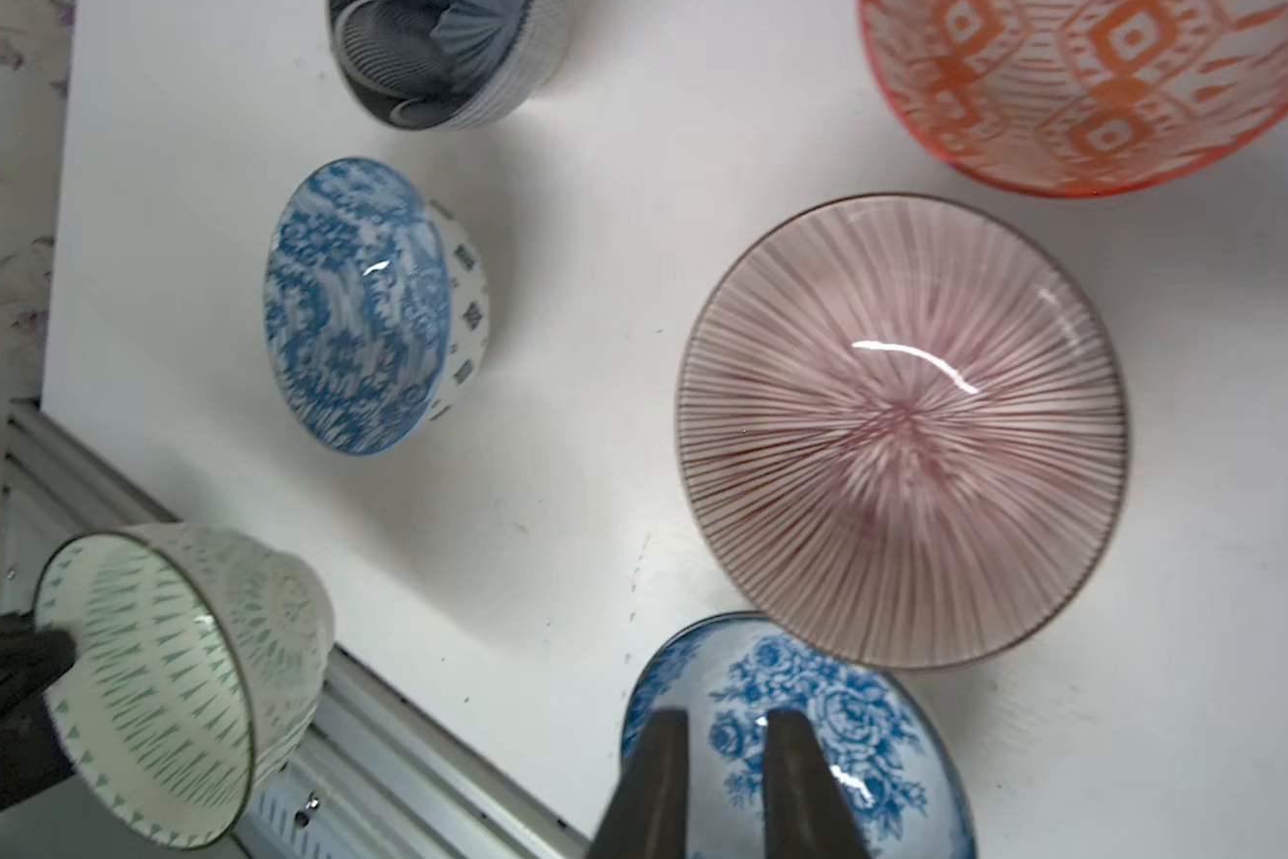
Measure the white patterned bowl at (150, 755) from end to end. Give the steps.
True size ≈ 11.2 cm
Edge pixels: (128, 824), (209, 527)
Apparent size = √((209 - 128)² + (824 - 527)²) = 308 px
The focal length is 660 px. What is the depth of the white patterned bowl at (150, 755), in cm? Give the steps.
Distance from the camera = focal length × true size / apparent size = 660 × 11.2 / 308 = 24.0 cm
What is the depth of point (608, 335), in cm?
28.5
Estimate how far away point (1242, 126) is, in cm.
14.7
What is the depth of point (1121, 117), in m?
0.19
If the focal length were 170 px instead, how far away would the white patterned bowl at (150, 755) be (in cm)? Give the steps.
Distance from the camera = focal length × true size / apparent size = 170 × 11.2 / 308 = 6.2 cm
